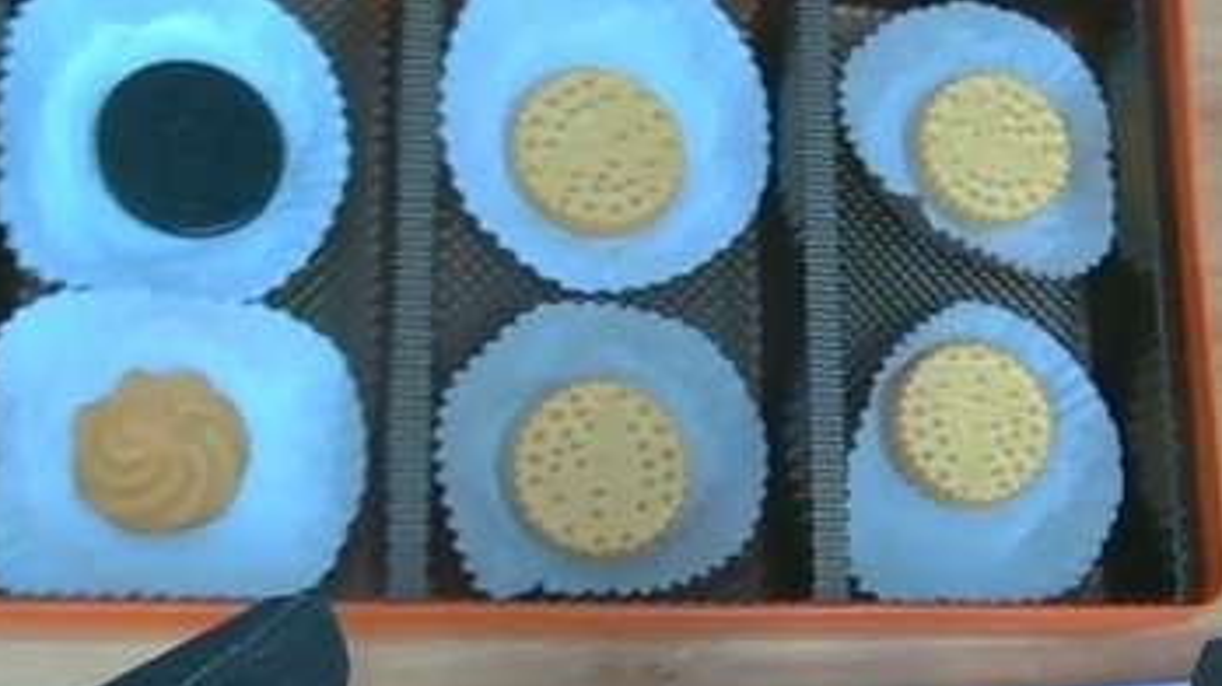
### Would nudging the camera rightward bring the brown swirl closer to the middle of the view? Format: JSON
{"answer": "no"}

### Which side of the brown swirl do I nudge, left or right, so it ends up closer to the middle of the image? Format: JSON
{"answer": "left"}

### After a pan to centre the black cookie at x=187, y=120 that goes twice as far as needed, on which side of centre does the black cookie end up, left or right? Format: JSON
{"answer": "right"}

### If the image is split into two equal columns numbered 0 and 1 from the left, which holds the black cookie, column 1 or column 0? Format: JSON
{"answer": "column 0"}

